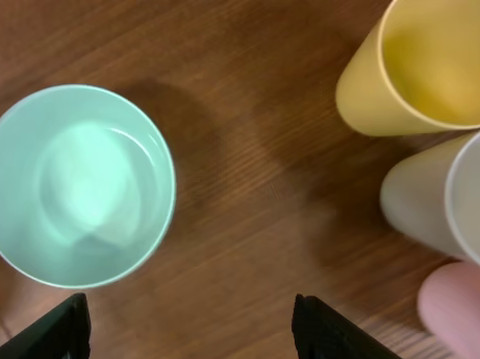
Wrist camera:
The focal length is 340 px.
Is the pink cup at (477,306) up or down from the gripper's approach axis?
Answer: Down
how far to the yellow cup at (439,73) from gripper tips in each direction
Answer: Right 15.1 cm, up 4.8 cm, forward 15.2 cm
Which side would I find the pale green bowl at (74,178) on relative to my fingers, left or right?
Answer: Left
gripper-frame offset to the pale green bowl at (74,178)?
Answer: Left 9.2 cm, down 2.5 cm, forward 15.2 cm
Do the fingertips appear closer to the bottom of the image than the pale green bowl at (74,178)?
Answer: Yes
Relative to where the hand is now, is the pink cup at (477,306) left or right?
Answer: Right
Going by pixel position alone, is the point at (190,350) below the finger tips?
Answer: Yes
